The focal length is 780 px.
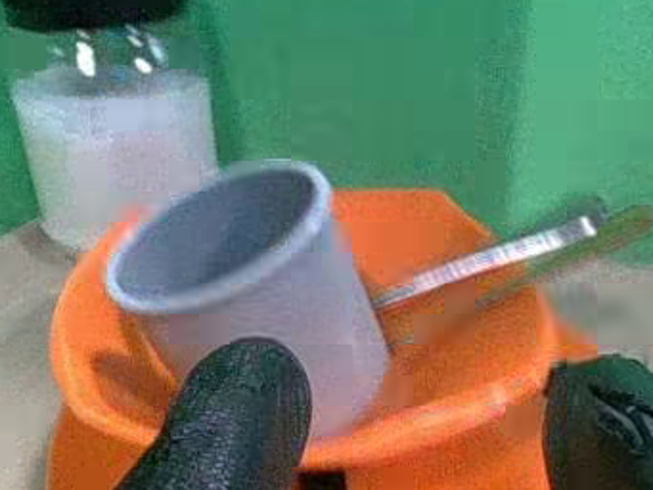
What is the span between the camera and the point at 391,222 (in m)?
0.36

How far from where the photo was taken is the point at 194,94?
434mm

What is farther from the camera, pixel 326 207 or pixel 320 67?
pixel 320 67

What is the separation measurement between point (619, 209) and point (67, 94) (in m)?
0.29

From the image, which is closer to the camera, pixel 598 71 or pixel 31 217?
pixel 598 71

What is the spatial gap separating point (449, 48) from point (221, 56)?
0.14 metres

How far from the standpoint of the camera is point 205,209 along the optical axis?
0.29 metres

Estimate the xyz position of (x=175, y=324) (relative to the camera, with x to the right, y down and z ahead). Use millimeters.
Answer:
(-46, 25, 238)

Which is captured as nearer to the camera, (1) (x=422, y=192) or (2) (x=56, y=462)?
(2) (x=56, y=462)

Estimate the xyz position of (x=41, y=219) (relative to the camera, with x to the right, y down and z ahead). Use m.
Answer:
(-0.170, -0.014, 0.469)

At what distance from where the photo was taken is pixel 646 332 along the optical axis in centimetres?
37.4

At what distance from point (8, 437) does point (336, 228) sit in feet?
0.54

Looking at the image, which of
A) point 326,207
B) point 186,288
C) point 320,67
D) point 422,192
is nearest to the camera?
point 326,207

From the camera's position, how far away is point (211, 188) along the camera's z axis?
29.3cm

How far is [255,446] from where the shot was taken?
0.07 meters

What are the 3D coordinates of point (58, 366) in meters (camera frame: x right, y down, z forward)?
(-0.090, 0.042, 0.261)

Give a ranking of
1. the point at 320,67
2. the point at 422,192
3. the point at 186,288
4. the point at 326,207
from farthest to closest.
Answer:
the point at 320,67
the point at 422,192
the point at 186,288
the point at 326,207

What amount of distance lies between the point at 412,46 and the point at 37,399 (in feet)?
0.85

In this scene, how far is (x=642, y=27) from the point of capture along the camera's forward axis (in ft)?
1.24

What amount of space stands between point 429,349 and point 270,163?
9.4cm

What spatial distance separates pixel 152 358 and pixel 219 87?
0.24m

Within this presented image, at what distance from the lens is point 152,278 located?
0.937ft

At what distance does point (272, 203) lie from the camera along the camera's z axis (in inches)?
11.13
